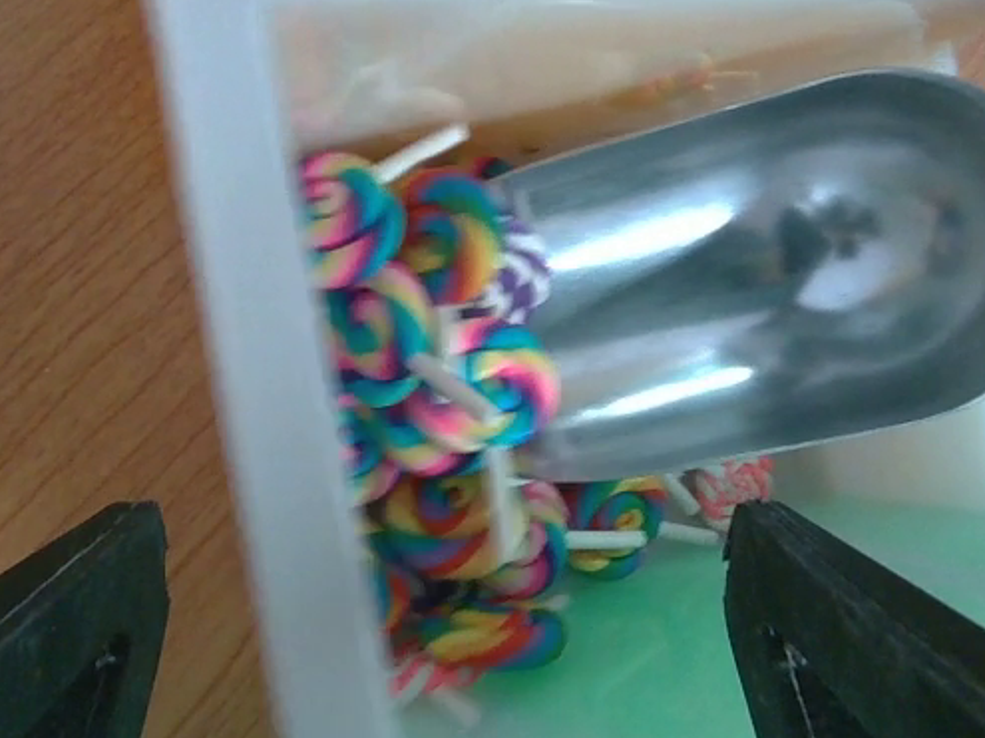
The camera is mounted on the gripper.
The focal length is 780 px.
Prompt: To grab the silver metal scoop, do I steer left or right?
[A] right [B] left
Response: A

Prompt: Determine the vertical component, in the gripper camera image, of the silver metal scoop's offset from the gripper's pointing line.
Response: 0.019 meters up

Prompt: Along the gripper's axis, how far is the silver metal scoop ahead of the jaws?
[A] 0.048 meters [B] 0.025 meters [C] 0.092 meters [D] 0.013 meters
Response: A

